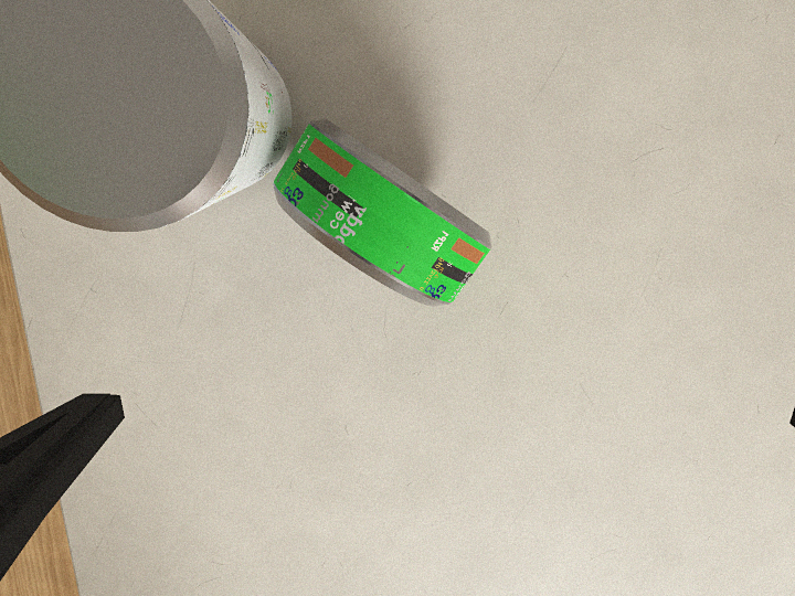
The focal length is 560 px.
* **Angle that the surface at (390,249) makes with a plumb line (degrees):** 85
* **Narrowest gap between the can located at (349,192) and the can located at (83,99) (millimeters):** 5
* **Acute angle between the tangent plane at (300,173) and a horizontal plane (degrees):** 55
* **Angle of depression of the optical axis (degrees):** 73
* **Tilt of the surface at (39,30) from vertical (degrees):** 90
